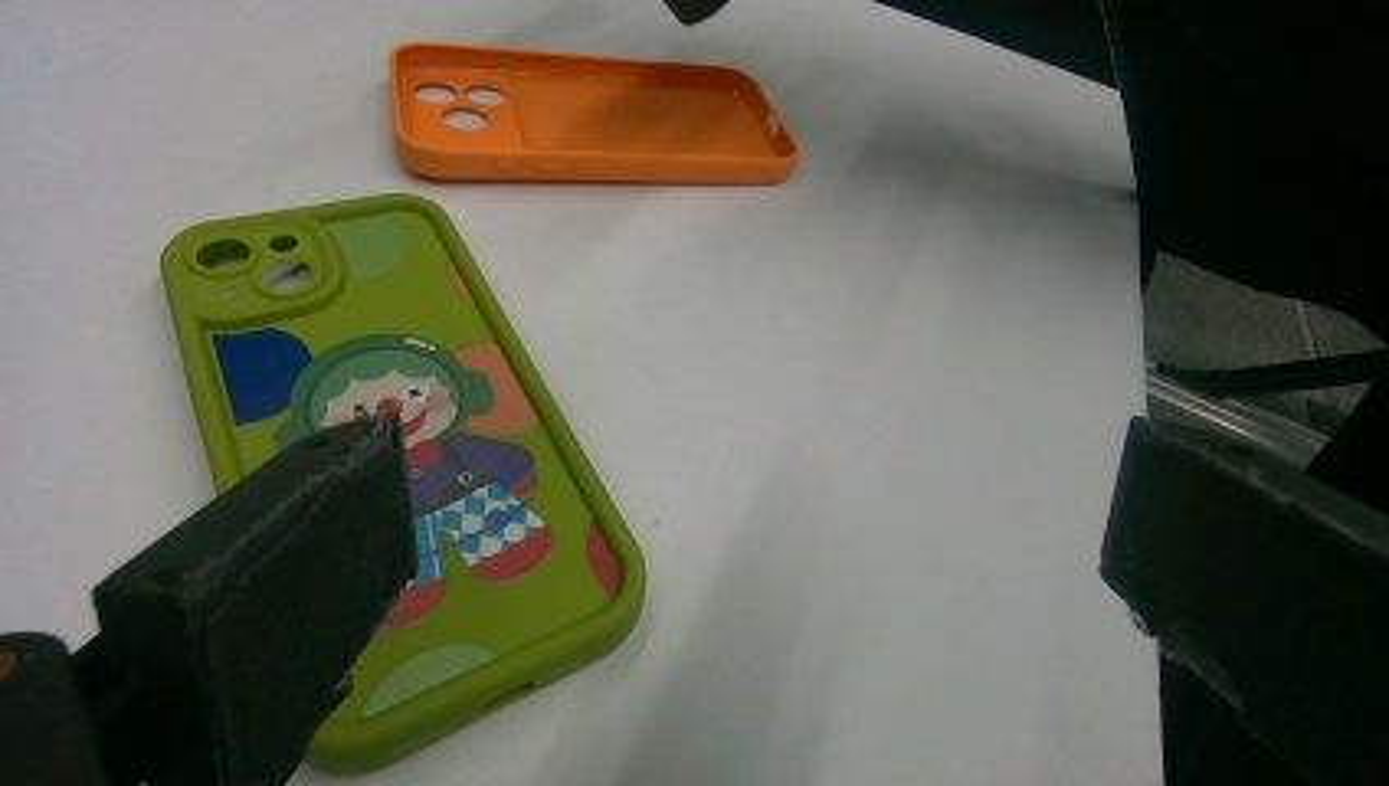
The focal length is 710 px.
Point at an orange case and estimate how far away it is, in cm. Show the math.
Location: (509, 112)
Opposite edges: (393, 110), (777, 116)
Size in pixels = sqrt((777 - 393)**2 + (116 - 110)**2) = 384 px
True size ~ 15.3 cm
Distance from the camera = focal length * true size / size in pixels = 710 * 15.3 / 384 = 28.3 cm
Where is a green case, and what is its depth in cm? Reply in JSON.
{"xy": [339, 319], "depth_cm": 18.4}
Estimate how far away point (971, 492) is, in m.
0.21
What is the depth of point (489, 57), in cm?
28.5
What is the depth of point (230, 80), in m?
0.26
